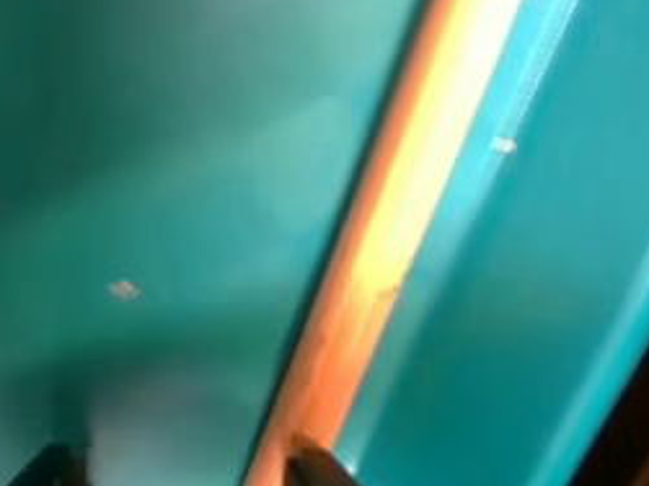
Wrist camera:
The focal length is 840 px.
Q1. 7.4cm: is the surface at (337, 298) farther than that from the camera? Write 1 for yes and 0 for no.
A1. 1

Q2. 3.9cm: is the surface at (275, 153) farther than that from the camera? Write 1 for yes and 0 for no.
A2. 1

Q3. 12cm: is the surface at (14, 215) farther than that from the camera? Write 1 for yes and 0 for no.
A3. 0

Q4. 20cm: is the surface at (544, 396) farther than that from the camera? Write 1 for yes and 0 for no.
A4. 0

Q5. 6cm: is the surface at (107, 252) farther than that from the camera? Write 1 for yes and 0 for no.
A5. 1

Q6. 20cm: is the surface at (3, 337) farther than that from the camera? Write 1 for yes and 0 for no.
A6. 0

